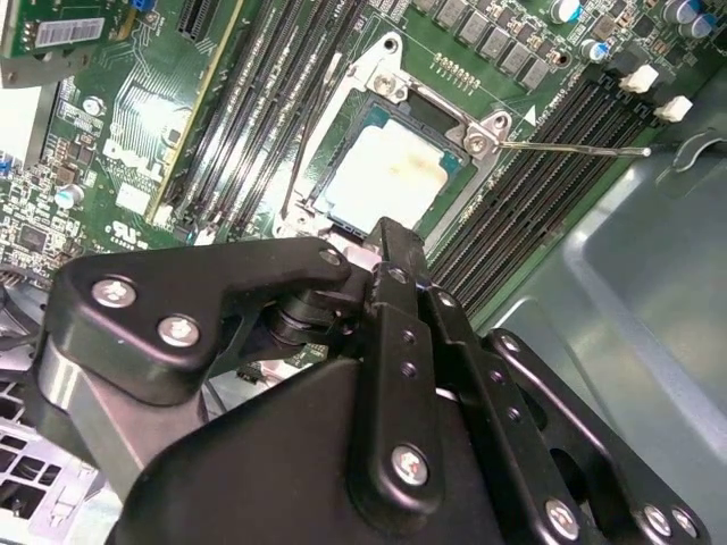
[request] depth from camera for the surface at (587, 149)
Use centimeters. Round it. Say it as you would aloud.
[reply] Nineteen centimetres.
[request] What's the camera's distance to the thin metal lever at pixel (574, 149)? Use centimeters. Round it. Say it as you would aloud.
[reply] Nineteen centimetres.
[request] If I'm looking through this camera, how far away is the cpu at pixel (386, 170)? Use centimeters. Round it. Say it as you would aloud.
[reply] Nineteen centimetres.
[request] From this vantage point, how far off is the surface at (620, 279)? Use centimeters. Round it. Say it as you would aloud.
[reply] Eighteen centimetres.
